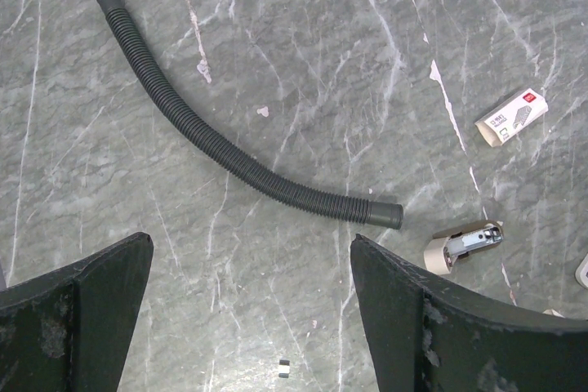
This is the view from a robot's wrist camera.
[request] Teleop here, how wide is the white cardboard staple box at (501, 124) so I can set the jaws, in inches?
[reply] My estimate is 1.2 in.
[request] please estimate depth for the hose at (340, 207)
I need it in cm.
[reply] The depth is 33.6 cm.
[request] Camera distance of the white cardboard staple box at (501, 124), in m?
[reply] The white cardboard staple box at (501, 124) sits about 0.329 m away.
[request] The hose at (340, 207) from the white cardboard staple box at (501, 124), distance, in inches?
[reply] They're about 6.7 in apart.
